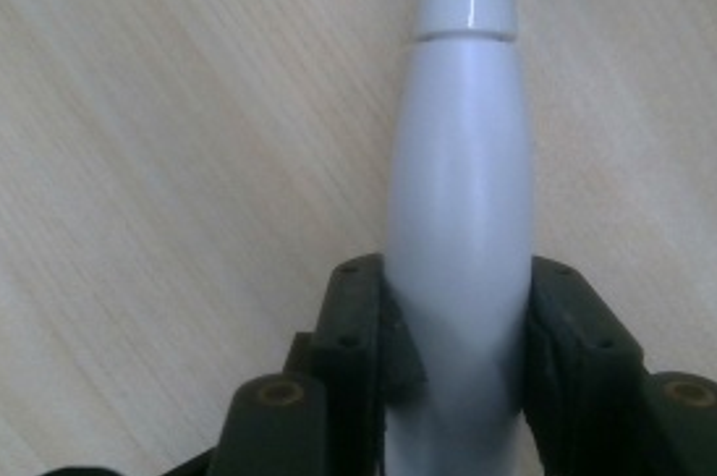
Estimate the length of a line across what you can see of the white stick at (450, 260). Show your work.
Actual size ≈ 2.2 cm
Edge pixels: (385, 260), (529, 262)
Apparent size = √((529 − 385)² + (262 − 260)²) = 144 px
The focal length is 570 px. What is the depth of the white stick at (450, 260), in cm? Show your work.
Distance = focal length × actual size / apparent size = 570 × 2.2 / 144 = 8.7 cm
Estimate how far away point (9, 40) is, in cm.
11.4
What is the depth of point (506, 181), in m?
0.086
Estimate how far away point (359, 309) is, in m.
0.081
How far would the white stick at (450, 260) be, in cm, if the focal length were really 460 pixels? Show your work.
Distance = focal length × actual size / apparent size = 460 × 2.2 / 144 = 7.0 cm
